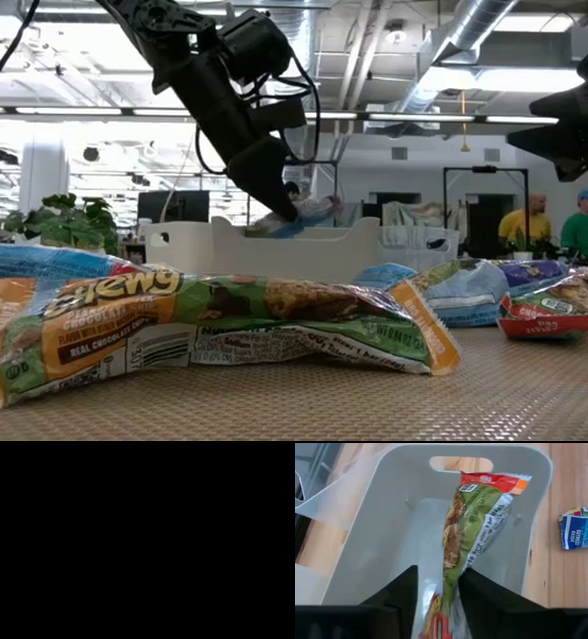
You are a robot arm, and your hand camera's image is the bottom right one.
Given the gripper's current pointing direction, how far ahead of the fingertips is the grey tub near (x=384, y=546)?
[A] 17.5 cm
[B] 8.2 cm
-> [B] 8.2 cm
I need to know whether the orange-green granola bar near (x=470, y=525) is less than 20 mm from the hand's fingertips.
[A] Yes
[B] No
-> [B] No
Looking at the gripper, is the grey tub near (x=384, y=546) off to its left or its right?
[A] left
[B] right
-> [A] left
